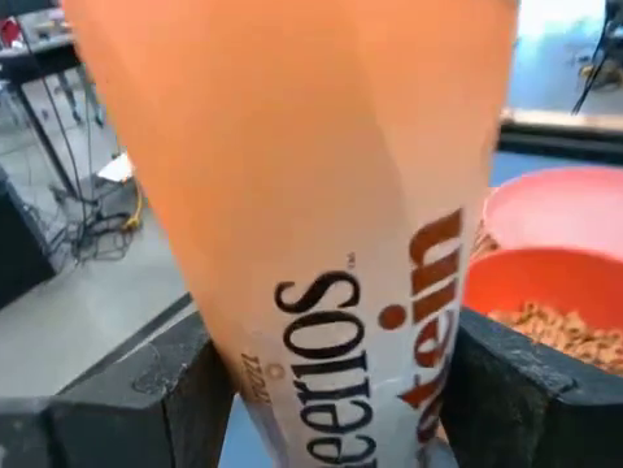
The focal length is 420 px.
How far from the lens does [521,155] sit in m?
0.61

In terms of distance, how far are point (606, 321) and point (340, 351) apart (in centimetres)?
31.5

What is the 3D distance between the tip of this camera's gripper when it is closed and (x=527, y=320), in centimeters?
25.8

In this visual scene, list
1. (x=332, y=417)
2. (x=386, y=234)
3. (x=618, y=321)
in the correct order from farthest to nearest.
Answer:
(x=618, y=321), (x=332, y=417), (x=386, y=234)

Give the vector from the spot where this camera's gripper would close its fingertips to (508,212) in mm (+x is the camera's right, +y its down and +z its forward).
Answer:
(200, -43, 339)

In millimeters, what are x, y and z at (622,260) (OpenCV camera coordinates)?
(212, 18, 291)

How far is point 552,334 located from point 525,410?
270mm

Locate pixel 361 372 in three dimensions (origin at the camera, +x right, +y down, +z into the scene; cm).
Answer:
(0.8, 2.2, 6.7)

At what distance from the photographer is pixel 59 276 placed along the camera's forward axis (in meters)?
2.06

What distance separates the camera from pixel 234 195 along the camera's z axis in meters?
0.05

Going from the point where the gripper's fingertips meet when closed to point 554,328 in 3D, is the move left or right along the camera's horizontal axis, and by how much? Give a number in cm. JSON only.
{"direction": "right", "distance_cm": 16.6}

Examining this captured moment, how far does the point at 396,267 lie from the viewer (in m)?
0.06

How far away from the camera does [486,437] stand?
77 millimetres

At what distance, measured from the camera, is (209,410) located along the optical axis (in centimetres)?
7.5

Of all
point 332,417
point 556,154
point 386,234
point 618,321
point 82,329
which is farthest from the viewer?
point 82,329

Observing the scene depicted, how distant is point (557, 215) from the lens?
44.1cm

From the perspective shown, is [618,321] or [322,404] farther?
[618,321]

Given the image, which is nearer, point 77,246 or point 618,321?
point 618,321

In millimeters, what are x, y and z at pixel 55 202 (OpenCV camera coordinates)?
(-1686, -209, 2683)

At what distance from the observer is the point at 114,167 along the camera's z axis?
2.76m

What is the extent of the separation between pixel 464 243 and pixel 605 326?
12.19 inches

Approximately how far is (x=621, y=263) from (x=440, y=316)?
294 millimetres

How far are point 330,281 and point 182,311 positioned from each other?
5.881 feet

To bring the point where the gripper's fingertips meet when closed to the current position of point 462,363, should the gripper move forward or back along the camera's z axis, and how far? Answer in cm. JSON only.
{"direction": "back", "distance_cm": 2.6}

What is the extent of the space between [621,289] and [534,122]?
0.45 meters

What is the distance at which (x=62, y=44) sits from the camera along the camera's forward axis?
217.7cm
